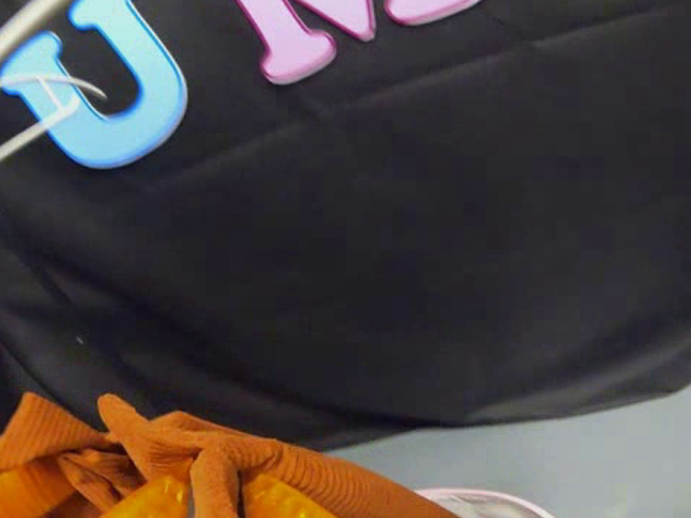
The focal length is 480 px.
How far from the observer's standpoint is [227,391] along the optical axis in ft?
2.964

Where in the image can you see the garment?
[177, 457]

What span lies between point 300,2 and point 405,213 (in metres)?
0.355

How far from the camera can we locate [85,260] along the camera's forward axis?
72.3cm

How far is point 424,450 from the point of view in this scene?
3.120 ft

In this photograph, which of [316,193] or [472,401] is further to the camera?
[472,401]

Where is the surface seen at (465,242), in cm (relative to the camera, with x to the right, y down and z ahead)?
(18.1, -2.6, 67.9)

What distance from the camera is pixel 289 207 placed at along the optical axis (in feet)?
2.167

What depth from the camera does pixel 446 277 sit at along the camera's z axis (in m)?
0.712

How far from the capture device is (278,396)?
0.884m

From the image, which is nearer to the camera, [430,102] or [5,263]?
[430,102]

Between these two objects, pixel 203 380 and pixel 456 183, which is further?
pixel 203 380

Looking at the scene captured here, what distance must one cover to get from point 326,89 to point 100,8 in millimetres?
358

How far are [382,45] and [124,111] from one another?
0.382 m

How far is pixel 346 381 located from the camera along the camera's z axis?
0.843 meters

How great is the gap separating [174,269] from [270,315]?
0.604 ft

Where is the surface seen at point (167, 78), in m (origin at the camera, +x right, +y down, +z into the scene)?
(-0.234, -0.290, 0.567)

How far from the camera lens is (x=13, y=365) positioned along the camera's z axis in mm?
931
